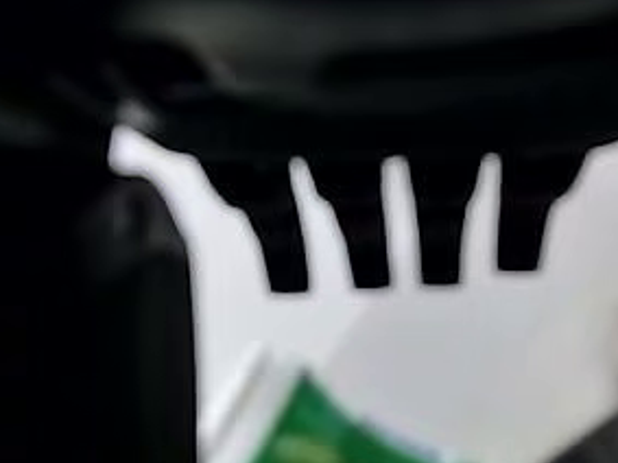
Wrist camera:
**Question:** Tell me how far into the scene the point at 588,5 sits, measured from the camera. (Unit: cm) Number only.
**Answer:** 6.1

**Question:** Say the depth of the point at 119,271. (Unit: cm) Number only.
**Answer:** 7.1

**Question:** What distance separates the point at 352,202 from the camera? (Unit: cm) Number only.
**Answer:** 13.0

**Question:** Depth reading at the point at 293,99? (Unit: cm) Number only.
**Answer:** 6.9

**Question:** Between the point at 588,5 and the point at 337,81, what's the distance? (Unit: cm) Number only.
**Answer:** 2.5

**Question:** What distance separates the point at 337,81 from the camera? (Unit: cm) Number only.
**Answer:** 6.6

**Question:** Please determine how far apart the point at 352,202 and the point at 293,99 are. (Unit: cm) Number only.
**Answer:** 6.2

